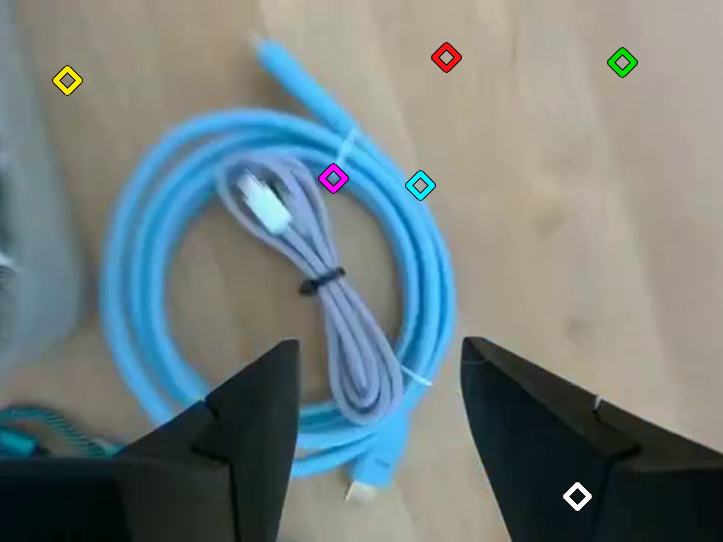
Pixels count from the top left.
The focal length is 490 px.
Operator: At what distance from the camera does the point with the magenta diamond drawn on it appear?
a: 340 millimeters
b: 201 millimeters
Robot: b
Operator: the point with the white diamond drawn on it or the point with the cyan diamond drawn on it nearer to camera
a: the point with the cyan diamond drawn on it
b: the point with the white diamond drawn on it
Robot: b
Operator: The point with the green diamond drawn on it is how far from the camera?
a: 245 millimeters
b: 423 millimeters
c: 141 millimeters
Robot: a
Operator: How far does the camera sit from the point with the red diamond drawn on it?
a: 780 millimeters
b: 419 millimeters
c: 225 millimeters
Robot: c
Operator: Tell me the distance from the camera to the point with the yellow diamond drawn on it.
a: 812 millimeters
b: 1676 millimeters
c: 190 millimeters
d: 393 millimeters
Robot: c
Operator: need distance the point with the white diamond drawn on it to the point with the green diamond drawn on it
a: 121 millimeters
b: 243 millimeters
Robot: b
